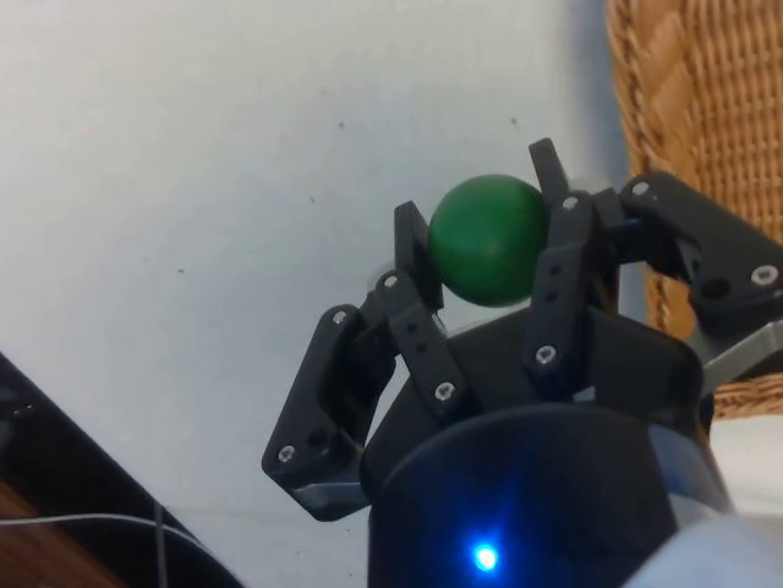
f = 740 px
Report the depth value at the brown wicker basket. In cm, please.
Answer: 36 cm
